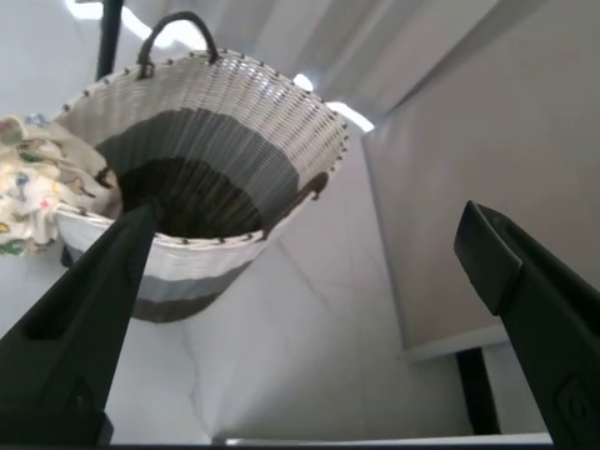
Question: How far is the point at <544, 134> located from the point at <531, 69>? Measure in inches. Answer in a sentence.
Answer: As the crow flies, the point at <544, 134> to the point at <531, 69> is 7.8 in.

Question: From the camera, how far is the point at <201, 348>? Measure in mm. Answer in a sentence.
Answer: From the lens, the point at <201, 348> is about 895 mm away.

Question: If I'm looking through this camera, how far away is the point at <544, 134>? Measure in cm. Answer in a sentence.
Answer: From the viewpoint of this photo, the point at <544, 134> is 101.9 cm away.

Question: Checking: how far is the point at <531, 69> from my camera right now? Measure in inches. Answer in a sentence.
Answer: The estimated depth of the point at <531, 69> from the camera is 42.8 in.

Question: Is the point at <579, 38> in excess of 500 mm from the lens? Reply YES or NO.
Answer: YES

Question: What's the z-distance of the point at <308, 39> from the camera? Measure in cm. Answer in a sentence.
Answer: The camera is separated from the point at <308, 39> by 131.8 cm.

